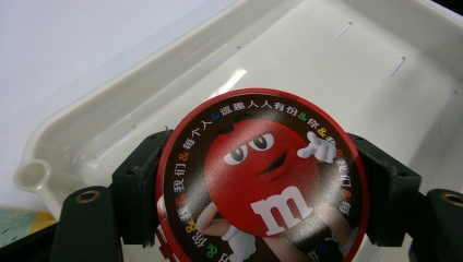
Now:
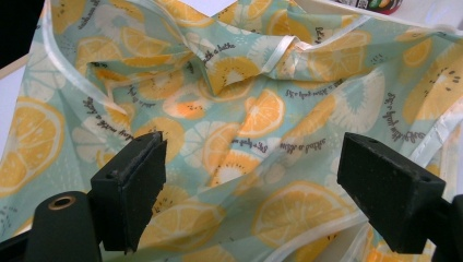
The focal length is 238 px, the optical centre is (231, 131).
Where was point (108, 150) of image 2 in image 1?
out of view
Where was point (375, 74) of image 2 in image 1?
out of view
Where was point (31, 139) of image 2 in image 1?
out of view
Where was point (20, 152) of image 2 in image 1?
out of view
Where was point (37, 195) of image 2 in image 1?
out of view
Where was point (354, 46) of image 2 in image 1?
out of view
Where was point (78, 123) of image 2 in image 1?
out of view
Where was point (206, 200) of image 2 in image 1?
out of view
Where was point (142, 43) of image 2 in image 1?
out of view
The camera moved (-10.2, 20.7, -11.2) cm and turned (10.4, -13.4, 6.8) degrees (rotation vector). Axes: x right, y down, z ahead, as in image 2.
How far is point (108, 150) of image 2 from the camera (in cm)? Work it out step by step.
In image 1: out of view, so can't triangulate
Depth by eye ≈ 13.1 cm
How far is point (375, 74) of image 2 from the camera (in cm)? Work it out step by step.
In image 1: out of view, so can't triangulate
Depth by eye ≈ 14.2 cm
